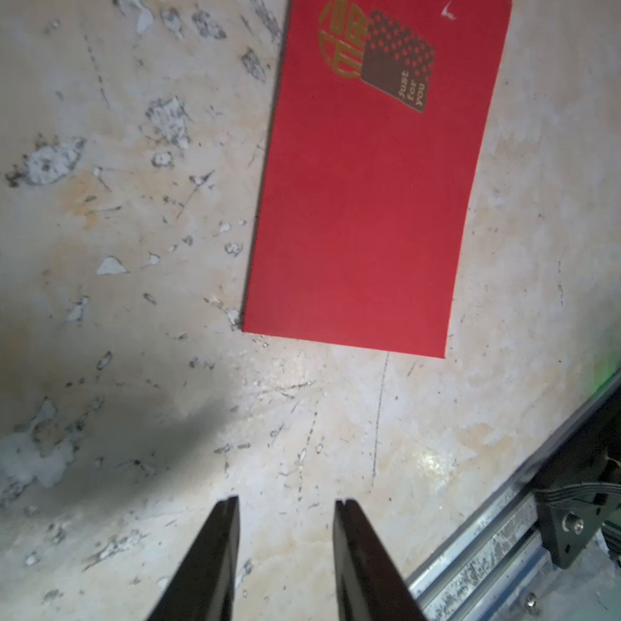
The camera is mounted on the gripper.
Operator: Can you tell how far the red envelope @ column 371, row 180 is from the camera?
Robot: approx. 15.3 centimeters
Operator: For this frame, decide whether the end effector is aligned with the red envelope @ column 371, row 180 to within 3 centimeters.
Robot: no
